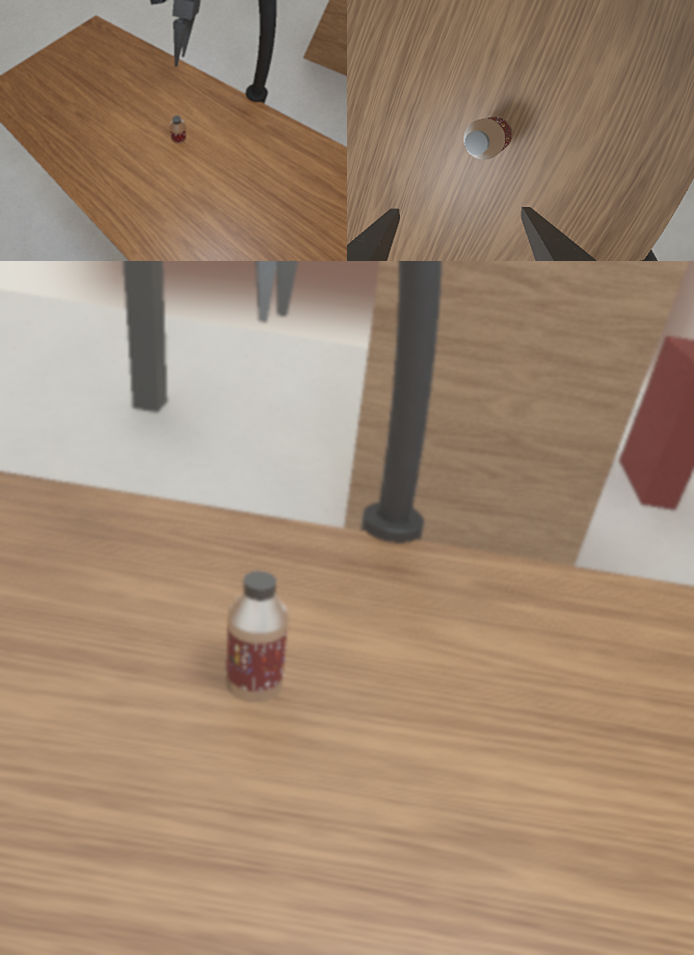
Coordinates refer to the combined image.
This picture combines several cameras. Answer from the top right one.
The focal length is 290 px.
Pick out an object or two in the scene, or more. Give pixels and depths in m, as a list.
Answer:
- bottle [487,137]: 0.368 m

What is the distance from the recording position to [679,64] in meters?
0.44

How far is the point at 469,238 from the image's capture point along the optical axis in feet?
1.68

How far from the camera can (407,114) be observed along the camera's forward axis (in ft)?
1.66

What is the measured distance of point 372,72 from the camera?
1.664 feet

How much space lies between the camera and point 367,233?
0.344 ft

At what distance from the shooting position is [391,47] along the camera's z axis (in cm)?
49.8

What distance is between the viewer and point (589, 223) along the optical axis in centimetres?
48.3

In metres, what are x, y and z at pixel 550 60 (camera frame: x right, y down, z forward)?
(0.050, -0.113, 0.469)

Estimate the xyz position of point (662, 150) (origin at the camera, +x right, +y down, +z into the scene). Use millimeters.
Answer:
(242, 27, 459)

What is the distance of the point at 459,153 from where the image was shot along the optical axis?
500 mm
